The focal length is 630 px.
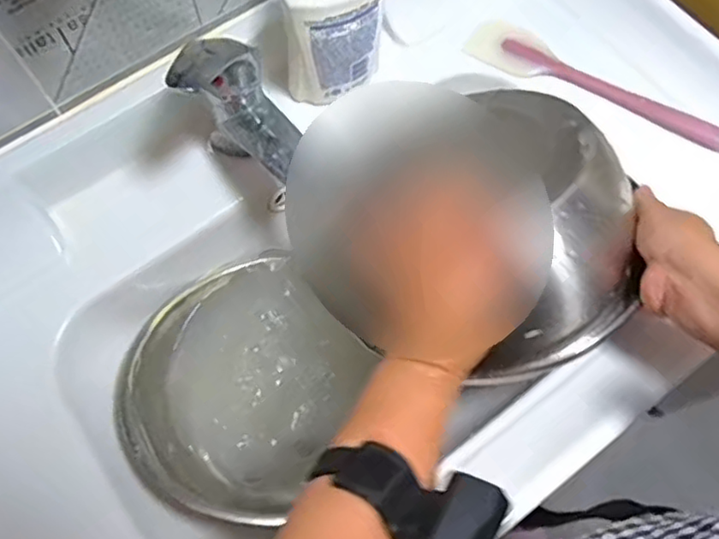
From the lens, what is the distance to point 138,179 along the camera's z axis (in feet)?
1.914

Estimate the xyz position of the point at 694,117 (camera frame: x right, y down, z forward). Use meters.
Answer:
(0.315, -0.143, 0.600)

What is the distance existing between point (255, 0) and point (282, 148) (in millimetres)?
167

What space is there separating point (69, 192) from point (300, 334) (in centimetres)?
24.4

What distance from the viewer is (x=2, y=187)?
53.6cm

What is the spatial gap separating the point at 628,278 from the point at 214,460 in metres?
0.374

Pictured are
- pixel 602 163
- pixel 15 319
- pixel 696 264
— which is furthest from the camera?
pixel 15 319

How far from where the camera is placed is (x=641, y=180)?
0.628 metres

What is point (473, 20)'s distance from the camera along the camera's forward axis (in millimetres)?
665

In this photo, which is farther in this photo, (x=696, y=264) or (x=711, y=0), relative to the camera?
(x=711, y=0)

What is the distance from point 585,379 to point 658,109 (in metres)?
0.281

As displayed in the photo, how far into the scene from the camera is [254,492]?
1.790ft

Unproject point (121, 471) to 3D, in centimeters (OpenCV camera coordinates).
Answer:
(-19.2, 16.3, 50.9)

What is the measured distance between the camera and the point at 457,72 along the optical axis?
2.103 ft

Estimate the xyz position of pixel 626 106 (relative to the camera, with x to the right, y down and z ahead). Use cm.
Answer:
(25.8, -15.7, 61.5)

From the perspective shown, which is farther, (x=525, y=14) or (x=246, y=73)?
(x=525, y=14)

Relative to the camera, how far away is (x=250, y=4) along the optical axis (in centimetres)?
57.0

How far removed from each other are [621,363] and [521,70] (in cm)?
29.8

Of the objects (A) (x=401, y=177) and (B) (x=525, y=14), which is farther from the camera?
(B) (x=525, y=14)

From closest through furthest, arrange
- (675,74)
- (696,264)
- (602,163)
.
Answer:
(696,264) → (602,163) → (675,74)

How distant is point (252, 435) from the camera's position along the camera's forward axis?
0.566m

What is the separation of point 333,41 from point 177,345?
0.305 metres

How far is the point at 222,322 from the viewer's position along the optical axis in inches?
23.51
